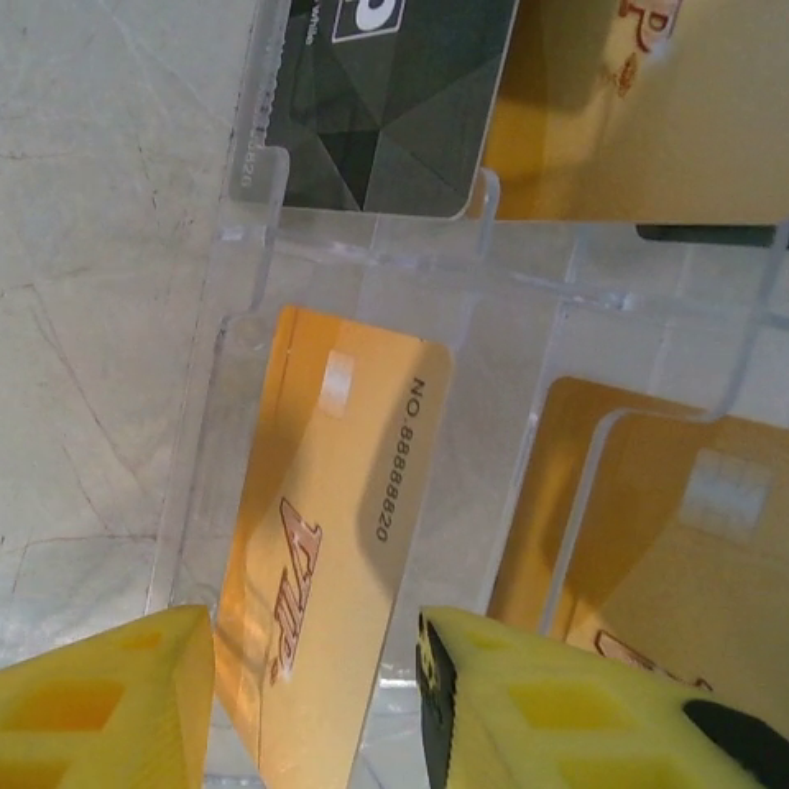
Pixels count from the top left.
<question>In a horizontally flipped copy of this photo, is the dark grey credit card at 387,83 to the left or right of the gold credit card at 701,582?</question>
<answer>right</answer>
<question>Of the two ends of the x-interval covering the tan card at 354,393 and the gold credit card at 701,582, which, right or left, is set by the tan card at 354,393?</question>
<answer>left</answer>
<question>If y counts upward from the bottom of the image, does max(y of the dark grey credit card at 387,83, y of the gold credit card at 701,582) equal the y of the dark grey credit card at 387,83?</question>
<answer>yes</answer>
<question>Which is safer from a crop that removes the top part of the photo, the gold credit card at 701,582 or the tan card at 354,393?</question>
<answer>the gold credit card</answer>
